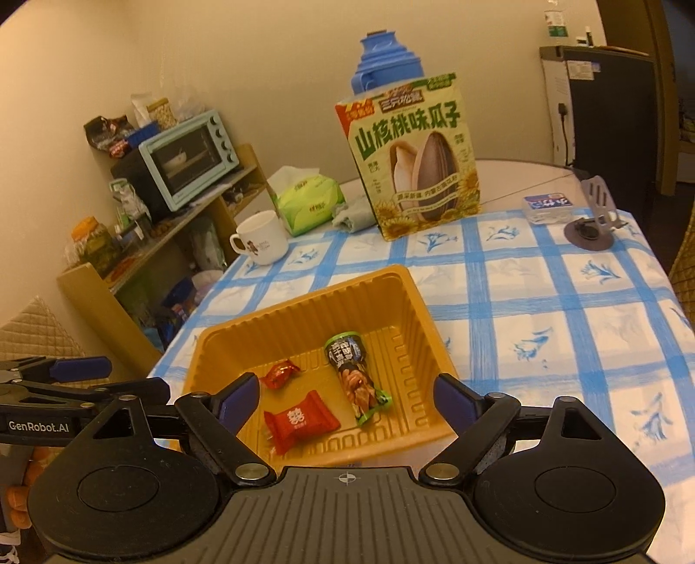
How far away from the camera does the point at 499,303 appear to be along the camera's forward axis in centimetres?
36.2

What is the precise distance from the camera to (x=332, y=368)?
369 millimetres

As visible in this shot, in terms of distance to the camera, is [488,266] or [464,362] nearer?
[464,362]

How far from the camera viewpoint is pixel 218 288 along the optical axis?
0.61m

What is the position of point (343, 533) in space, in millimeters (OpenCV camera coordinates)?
(-1, 37, 42)

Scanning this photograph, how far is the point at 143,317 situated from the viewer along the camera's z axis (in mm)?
1094

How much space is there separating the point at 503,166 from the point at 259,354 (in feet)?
2.18

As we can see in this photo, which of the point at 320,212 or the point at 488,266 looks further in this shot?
the point at 320,212

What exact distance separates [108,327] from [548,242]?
3.943ft

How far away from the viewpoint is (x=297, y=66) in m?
0.99

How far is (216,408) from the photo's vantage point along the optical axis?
0.293 ft

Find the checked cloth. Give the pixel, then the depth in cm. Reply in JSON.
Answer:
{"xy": [543, 304], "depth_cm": 33.5}

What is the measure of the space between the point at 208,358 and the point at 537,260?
454mm

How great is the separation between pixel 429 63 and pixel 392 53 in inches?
23.32

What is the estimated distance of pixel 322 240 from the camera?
62.4 centimetres

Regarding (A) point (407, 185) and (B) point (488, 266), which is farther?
(A) point (407, 185)

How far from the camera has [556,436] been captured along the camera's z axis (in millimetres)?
61

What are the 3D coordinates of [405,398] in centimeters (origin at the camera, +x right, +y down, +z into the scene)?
(5.8, 9.7, 30.7)
